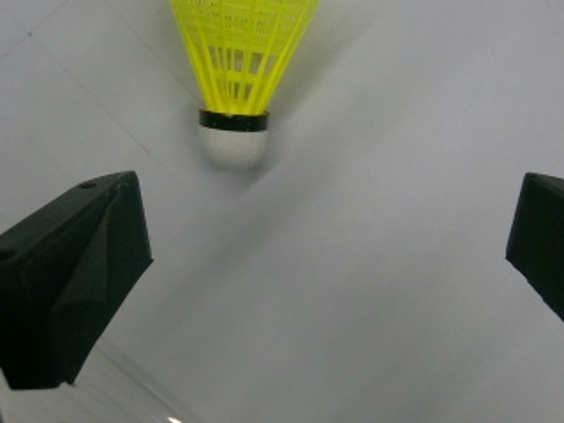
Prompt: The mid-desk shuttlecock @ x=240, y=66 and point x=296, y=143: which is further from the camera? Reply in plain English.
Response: In this photo, of the mid-desk shuttlecock @ x=240, y=66 and point x=296, y=143, the more distant one is point x=296, y=143.

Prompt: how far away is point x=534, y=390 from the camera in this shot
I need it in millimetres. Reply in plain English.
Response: The range from the camera to point x=534, y=390 is 194 mm.

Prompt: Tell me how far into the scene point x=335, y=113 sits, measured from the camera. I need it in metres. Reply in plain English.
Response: From the lens, point x=335, y=113 is about 0.167 m away.

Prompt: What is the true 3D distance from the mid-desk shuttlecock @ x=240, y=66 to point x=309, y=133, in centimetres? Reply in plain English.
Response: Straight-line distance, the mid-desk shuttlecock @ x=240, y=66 to point x=309, y=133: 4.6 cm.

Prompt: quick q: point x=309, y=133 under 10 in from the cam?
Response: Yes

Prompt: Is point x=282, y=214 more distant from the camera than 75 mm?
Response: Yes

